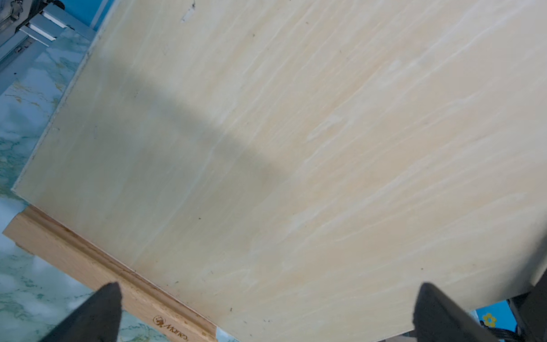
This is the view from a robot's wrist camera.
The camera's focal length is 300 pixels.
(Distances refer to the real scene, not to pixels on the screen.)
I'm wondering how far the spot at pixel 54,282 is from the spot at pixel 398,175.

0.294 m

the spot at pixel 57,172 vs the spot at pixel 360,20, which is further away

the spot at pixel 57,172

Need the closer of the spot at pixel 54,282 and the spot at pixel 398,175 to the camera.

the spot at pixel 398,175

I'm trying to figure out how much farther back the spot at pixel 55,16 is than the spot at pixel 203,317. Any idea?

0.085 m

Find the distance between the spot at pixel 396,211 and the camera.

0.188 m

